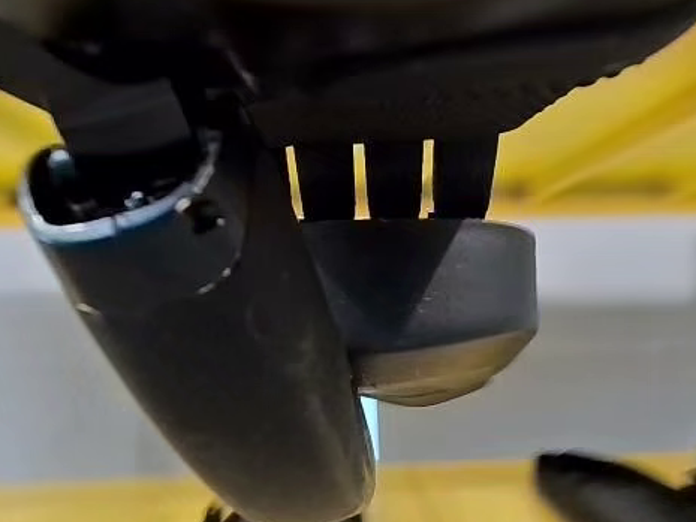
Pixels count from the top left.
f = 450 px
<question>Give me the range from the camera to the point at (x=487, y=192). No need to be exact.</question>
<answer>about 0.12 m</answer>
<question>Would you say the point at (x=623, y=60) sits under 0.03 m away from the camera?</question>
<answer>nope</answer>
